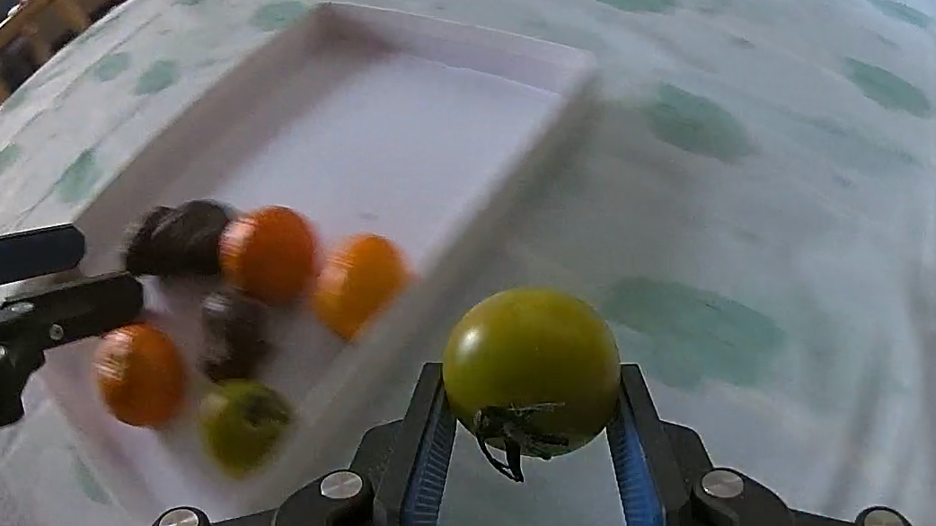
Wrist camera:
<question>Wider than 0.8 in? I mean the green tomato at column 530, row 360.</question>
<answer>yep</answer>
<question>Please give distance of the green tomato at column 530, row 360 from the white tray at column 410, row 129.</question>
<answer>Just about 0.21 m.</answer>
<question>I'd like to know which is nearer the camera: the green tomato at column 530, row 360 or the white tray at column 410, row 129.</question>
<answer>The closer one is the green tomato.</answer>
